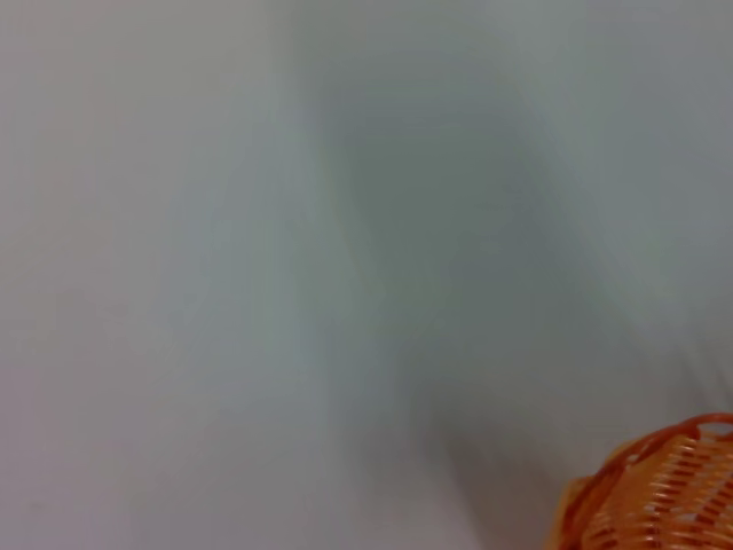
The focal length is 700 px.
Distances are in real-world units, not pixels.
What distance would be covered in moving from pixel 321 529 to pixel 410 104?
0.600 feet

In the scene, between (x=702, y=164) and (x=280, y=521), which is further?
(x=702, y=164)

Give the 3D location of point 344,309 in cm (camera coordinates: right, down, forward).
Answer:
(-0.6, 1.2, 27.1)

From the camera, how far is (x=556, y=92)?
1.132 feet

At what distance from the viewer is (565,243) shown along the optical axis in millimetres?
318

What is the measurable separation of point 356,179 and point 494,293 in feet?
0.25

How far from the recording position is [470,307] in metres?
0.29

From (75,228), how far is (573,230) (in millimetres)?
212

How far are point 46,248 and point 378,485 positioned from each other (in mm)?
143

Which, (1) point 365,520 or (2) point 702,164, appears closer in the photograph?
(1) point 365,520

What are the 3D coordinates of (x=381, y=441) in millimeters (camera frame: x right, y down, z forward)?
(9, 61, 259)

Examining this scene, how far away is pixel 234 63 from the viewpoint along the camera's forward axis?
0.29 m

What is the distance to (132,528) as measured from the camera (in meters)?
0.22

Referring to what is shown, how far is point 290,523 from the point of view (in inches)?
9.37

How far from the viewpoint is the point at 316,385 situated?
0.26 metres

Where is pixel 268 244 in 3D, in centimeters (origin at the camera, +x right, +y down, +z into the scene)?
(-3.5, -1.3, 26.9)

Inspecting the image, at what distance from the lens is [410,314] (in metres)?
0.28

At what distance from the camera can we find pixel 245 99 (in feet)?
0.94

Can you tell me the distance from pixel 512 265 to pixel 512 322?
26mm

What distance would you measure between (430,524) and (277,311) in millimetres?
96
